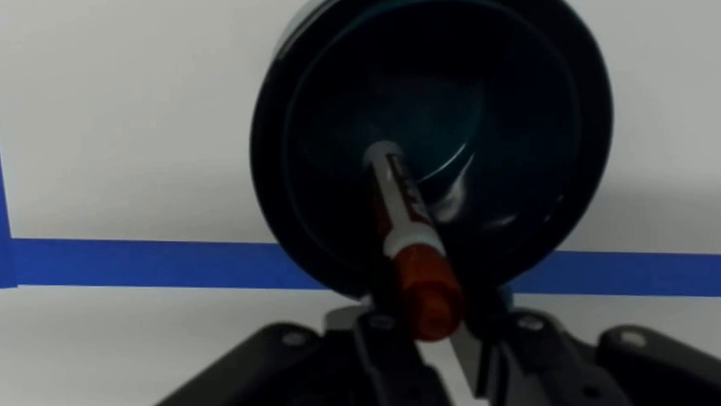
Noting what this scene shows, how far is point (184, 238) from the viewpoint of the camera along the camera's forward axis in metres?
0.274

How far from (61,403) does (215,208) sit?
13.6 centimetres

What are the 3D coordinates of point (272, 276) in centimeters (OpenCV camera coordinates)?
(-4.2, 3.5, 28.8)

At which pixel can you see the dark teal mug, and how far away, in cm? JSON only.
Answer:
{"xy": [597, 119], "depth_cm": 18.2}

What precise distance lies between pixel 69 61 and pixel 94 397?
16.9 centimetres

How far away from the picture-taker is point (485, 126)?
0.780 ft

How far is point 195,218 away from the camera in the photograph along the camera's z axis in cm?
27.1

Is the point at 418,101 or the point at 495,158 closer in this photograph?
the point at 495,158

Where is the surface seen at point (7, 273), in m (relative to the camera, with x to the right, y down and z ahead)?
(-0.163, 0.032, 0.267)

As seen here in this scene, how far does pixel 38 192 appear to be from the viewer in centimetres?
25.6

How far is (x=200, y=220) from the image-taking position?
272mm

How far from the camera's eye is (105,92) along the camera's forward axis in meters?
0.245

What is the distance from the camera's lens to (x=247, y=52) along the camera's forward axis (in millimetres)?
248

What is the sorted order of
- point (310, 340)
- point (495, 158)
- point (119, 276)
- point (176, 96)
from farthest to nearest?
point (119, 276), point (176, 96), point (495, 158), point (310, 340)

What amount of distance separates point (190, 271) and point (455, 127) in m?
0.136

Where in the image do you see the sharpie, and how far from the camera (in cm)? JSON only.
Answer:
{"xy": [407, 214], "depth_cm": 18.7}

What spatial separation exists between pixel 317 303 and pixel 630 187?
156 millimetres

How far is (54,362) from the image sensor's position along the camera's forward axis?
28.8cm

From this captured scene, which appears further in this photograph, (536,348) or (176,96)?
(176,96)
